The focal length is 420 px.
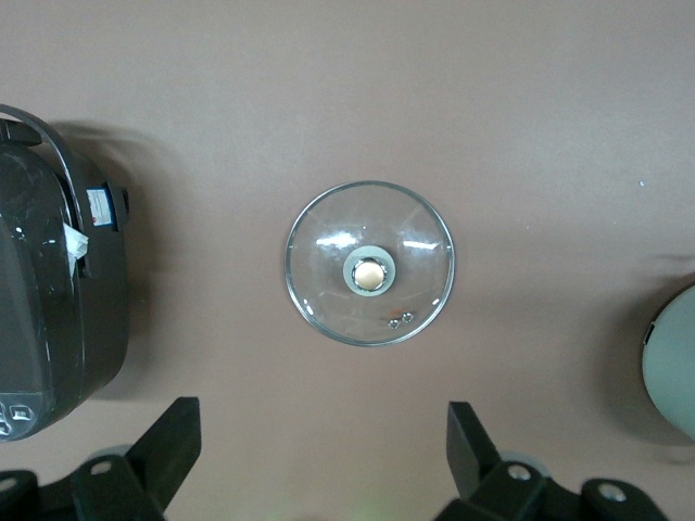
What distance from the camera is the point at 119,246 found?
21.90 inches

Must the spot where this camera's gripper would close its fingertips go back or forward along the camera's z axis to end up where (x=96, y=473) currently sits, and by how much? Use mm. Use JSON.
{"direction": "back", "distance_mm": 63}

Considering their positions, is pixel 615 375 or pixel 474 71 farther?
pixel 615 375

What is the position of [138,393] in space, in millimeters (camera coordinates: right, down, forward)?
(-332, 201, 653)

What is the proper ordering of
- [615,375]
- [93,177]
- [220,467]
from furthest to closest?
[220,467] → [615,375] → [93,177]

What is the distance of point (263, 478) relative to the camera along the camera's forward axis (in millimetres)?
671

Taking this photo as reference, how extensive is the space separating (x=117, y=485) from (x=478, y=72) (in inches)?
23.23

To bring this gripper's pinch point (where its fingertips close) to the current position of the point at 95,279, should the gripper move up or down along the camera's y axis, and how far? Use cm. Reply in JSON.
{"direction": "up", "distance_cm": 4.5}

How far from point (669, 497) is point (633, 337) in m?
0.27

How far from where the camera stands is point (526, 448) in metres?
0.64

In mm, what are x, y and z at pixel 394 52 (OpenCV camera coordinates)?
(58, -279, 550)

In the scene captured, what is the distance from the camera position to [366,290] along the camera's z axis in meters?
0.56

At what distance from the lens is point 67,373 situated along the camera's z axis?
0.48 m

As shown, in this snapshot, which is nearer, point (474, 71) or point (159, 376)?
point (474, 71)

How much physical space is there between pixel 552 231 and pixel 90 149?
2.154ft

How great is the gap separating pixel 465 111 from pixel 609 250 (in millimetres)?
280

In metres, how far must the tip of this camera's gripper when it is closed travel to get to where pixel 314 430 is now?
0.53

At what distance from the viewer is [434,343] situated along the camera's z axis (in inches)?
24.36

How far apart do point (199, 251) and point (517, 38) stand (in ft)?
1.70

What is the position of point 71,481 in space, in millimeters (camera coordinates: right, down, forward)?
(-67, 52, 101)

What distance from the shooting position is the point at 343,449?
655 millimetres

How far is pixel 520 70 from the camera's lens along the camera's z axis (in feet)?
1.80

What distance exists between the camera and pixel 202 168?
587 mm

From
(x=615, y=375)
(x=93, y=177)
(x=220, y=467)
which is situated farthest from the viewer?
(x=220, y=467)

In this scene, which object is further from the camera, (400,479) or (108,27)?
(400,479)

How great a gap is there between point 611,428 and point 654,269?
246 mm

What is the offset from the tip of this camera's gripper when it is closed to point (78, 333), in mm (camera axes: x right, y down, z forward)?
(-305, 17, 320)
